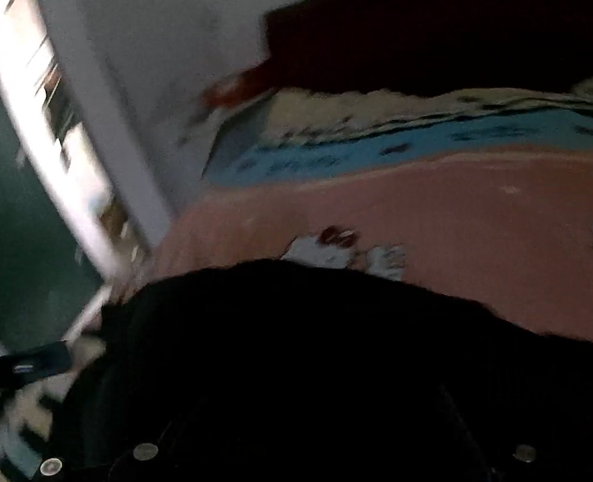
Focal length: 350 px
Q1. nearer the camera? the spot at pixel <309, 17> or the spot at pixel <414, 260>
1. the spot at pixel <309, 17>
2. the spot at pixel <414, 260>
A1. 2. the spot at pixel <414, 260>

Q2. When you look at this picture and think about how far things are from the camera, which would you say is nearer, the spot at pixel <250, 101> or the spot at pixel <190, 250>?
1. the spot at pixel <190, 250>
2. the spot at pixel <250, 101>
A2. 1. the spot at pixel <190, 250>

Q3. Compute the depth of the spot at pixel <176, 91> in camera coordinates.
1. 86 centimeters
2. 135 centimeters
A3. 2. 135 centimeters

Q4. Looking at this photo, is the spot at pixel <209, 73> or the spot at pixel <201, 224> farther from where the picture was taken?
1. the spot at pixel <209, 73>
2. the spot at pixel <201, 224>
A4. 1. the spot at pixel <209, 73>

